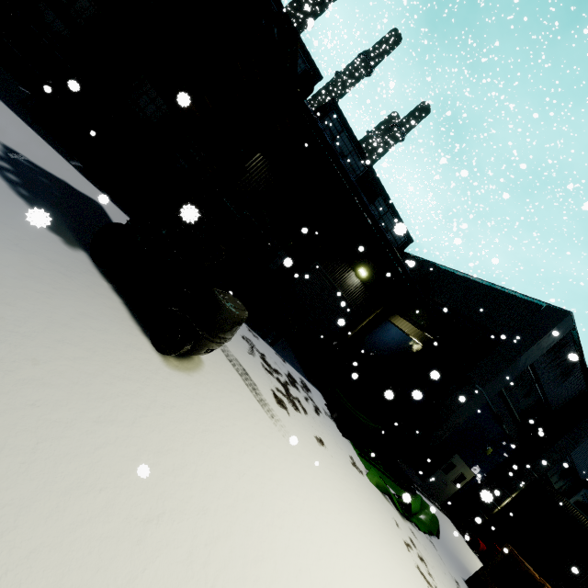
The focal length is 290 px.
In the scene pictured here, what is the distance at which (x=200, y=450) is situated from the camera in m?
3.38

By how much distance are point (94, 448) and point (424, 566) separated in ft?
27.4

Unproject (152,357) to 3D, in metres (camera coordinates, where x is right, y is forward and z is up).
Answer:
(-1.89, 3.92, -0.85)

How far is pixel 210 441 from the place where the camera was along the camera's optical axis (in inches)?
144

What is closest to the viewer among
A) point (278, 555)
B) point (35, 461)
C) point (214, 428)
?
point (35, 461)

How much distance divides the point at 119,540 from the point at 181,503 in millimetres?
687

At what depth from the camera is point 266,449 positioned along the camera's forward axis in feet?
15.3

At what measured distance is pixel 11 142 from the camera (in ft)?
17.0

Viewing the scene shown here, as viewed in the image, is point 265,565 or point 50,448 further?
point 265,565

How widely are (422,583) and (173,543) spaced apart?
645cm

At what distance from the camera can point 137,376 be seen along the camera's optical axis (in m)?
3.40

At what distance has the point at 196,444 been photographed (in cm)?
340

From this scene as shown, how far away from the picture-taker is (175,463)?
2.92 metres

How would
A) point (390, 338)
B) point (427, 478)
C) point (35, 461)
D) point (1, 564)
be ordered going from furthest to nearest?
point (390, 338)
point (427, 478)
point (35, 461)
point (1, 564)

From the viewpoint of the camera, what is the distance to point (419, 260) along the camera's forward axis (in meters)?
21.2

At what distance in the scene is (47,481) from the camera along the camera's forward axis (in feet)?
6.30

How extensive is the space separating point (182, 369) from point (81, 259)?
2.16 meters

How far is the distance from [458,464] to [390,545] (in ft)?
37.2

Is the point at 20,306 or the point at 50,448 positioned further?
the point at 20,306

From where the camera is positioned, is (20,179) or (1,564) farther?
(20,179)

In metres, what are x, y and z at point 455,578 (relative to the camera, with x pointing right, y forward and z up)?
(4.55, 8.30, -8.02)

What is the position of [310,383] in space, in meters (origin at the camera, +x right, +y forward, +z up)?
(0.67, 11.63, -3.54)

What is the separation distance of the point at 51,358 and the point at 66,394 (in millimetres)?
386
